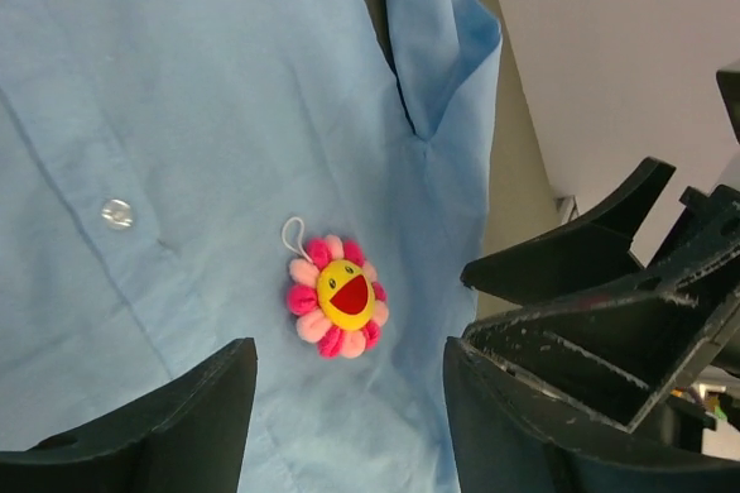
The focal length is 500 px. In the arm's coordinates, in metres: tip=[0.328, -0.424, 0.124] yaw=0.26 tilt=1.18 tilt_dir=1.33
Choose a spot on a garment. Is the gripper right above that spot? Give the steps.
Garment: pixel (220, 108)
Where the gripper would land: (182, 343)
Gap right in the picture ≈ 0.014 m
Gap up in the picture ≈ 0.109 m
Picture right, in the arm's axes = (cos(yaw), sin(yaw)) = (cos(0.26), sin(0.26)) = (0.966, 0.257)
Picture up, in the arm's axes = (-sin(yaw), cos(yaw)) = (-0.257, 0.966)
Move = gap right * picture right + gap up * picture up = 0.014 * (0.966, 0.257) + 0.109 * (-0.257, 0.966) = (-0.014, 0.109) m
Target = tip + move = (0.328, -0.424) + (-0.014, 0.109) = (0.314, -0.315) m
Distance to move = sqrt((-0.014)^2 + 0.109^2) = 0.110 m
Lined up (within 0.02 m)? 0.110 >= 0.02, so no
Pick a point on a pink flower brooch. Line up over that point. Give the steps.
Pink flower brooch: pixel (335, 298)
Where the gripper would land: (182, 343)
Gap right in the picture ≈ 0.081 m
Gap up in the picture ≈ 0.022 m
Picture right, in the arm's axes = (cos(yaw), sin(yaw)) = (cos(0.26), sin(0.26)) = (0.966, 0.257)
Picture up, in the arm's axes = (-sin(yaw), cos(yaw)) = (-0.257, 0.966)
Move = gap right * picture right + gap up * picture up = 0.081 * (0.966, 0.257) + 0.022 * (-0.257, 0.966) = (0.073, 0.042) m
Target = tip + move = (0.328, -0.424) + (0.073, 0.042) = (0.401, -0.382) m
Distance to move = sqrt(0.073^2 + 0.042^2) = 0.084 m
Lined up to begin with (within 0.02 m)? 0.084 >= 0.02, so no
